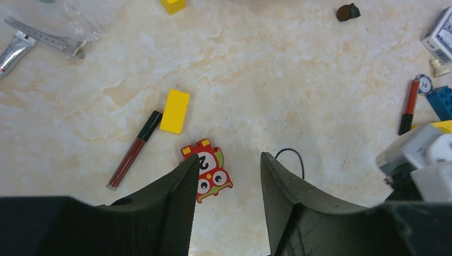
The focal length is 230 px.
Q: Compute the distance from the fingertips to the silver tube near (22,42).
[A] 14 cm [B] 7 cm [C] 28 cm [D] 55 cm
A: [C] 28 cm
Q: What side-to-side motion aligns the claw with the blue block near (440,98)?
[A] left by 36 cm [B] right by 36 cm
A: [B] right by 36 cm
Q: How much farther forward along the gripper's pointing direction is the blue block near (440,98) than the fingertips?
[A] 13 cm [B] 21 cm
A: [B] 21 cm
